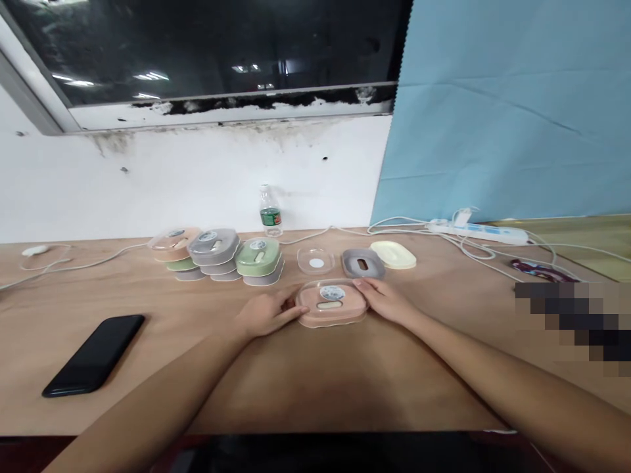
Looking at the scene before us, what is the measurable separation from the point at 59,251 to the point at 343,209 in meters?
1.06

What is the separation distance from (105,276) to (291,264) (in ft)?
1.65

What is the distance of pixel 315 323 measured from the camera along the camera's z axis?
376mm

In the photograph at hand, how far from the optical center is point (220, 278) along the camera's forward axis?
0.51 m

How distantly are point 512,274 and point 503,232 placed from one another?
0.24 m

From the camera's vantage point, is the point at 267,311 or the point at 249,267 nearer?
the point at 267,311

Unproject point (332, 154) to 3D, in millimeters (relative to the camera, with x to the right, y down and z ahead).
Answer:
(46, -308, 603)

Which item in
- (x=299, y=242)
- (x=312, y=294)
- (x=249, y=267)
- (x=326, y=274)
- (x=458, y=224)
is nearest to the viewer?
(x=312, y=294)

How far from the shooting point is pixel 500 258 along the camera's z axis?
0.57 meters

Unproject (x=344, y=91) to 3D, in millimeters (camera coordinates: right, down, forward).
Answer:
(69, -480, 536)

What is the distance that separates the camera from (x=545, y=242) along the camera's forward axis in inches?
26.04

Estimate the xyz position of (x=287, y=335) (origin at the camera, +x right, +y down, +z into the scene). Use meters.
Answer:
(-0.050, 0.228, 0.359)

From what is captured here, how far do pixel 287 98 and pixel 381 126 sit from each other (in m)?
0.26

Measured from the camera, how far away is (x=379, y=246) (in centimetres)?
61.9

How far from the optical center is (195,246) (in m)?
0.44

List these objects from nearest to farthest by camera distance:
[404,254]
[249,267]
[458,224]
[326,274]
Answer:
[249,267]
[326,274]
[404,254]
[458,224]

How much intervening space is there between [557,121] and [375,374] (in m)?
0.83

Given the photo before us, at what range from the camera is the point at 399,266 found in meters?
0.54

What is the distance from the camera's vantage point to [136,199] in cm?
64.7

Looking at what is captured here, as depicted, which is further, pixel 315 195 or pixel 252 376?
pixel 315 195

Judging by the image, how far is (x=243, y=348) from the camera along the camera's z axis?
0.32 m

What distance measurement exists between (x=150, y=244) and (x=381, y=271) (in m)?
0.56
